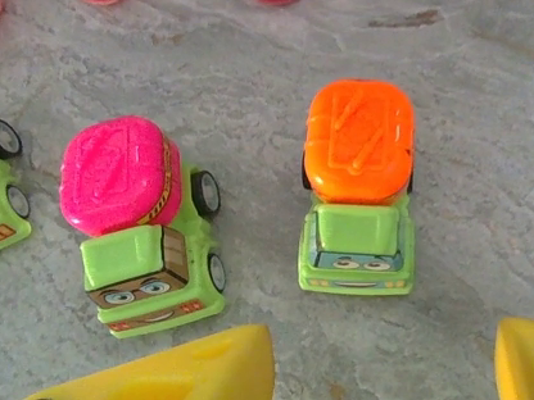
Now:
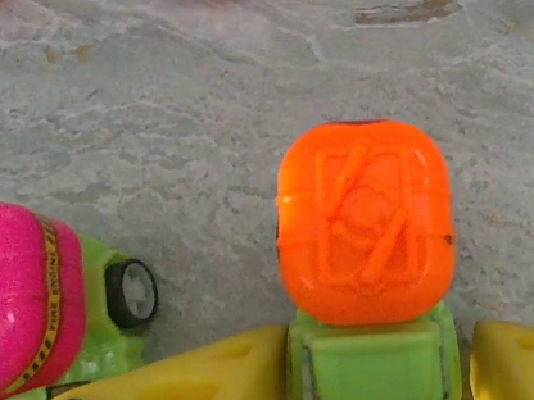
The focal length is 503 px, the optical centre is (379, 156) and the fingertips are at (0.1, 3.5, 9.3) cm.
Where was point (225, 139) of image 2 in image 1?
[272, 100]
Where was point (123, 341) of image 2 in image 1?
[200, 220]
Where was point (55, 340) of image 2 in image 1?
[167, 198]
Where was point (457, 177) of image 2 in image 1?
[432, 131]
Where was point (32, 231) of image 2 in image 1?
[156, 133]
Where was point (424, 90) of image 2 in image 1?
[413, 73]
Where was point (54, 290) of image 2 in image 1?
[168, 169]
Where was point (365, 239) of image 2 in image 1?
[356, 144]
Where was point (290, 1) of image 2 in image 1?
[324, 10]
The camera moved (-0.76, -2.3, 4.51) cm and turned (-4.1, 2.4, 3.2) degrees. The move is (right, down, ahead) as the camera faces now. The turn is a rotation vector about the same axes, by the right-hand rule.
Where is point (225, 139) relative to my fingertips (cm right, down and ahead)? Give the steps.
Same point in image 1: (272, 100)
Lens distortion: small
With the camera's turn undone = (272, 100) rotated by (4.1, -2.4, -3.2) degrees = (244, 69)
Disparity in y = 69 - 139 = -70 px
Pixels from centre = 69 - 156 = -87 px
Depth = (focal length * move down - pixels from centre * move ahead) / disparity = (503 * (-2.3) - (-87) * 4.51) / (-70) = (-1156.9 - (-392.37)) / (-70) = -764.53 / (-70) = 10.9 cm
Right of the camera = (x - centre x) * depth / focal length = (225 - 379) * 10.9 / 503 = -3.3 cm
Down from the camera = (y - centre y) * depth / focal length = (139 - 156) * 10.9 / 503 = -0.4 cm
From the fingertips = (right, down, depth) - fingertips = (-3.3, -0.4, 10.9) - (0.1, 3.5, 9.3) = (-3.4, -3.9, 1.6) cm
If I closed now, would that point be between the fingertips? no
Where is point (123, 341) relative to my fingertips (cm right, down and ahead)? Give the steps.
Same point in image 1: (200, 220)
Lens distortion: small
With the camera's turn undone = (200, 220) rotated by (4.1, -2.4, -3.2) degrees = (180, 195)
Disparity in y = 195 - 341 = -146 px
Pixels from centre = 195 - 156 = 39 px
Depth = (focal length * move down - pixels from centre * move ahead) / disparity = (503 * (-2.3) - 39 * 4.51) / (-146) = (-1156.9 - 175.89) / (-146) = -1332.79 / (-146) = 9.1 cm
Right of the camera = (x - centre x) * depth / focal length = (123 - 379) * 9.1 / 503 = -4.6 cm
Down from the camera = (y - centre y) * depth / focal length = (341 - 156) * 9.1 / 503 = 3.3 cm
From the fingertips = (right, down, depth) - fingertips = (-4.6, 3.3, 9.1) - (0.1, 3.5, 9.3) = (-4.7, -0.2, -0.2) cm
If I closed now, would that point be between the fingertips? maybe
